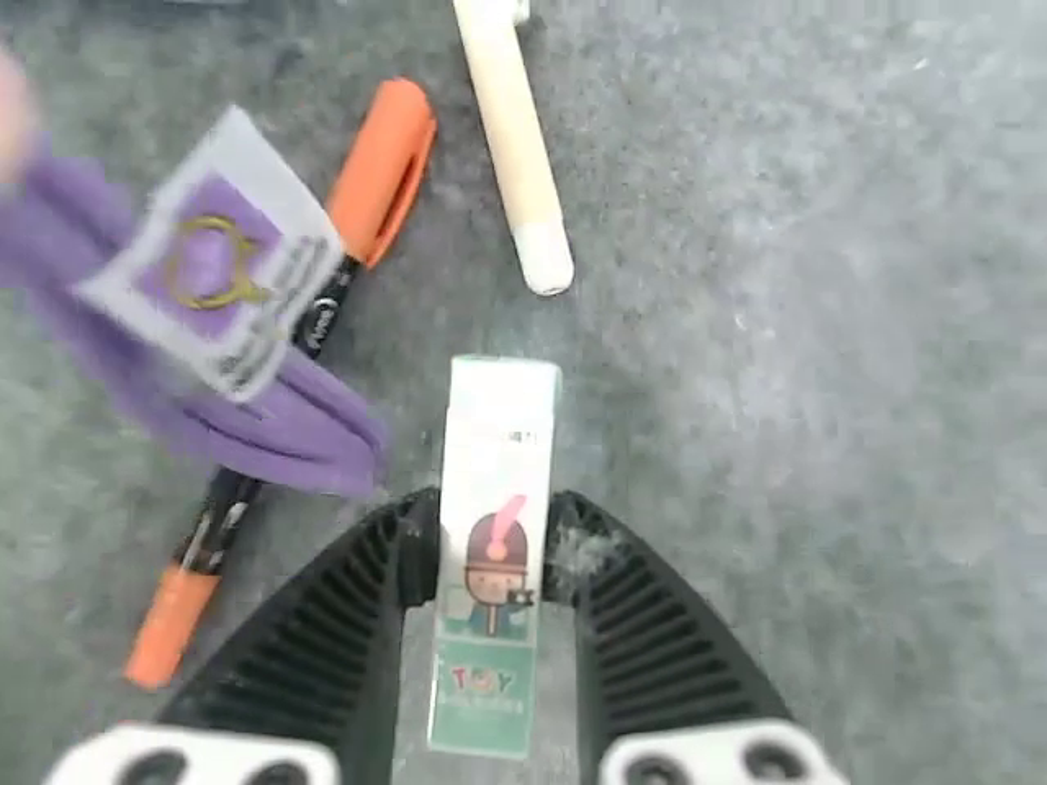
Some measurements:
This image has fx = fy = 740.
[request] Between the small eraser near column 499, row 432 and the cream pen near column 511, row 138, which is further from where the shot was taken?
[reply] The cream pen.
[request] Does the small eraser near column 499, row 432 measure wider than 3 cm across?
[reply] No.
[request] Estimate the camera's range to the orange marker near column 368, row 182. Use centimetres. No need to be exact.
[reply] 16 cm.
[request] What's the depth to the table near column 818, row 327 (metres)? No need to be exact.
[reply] 0.18 m.
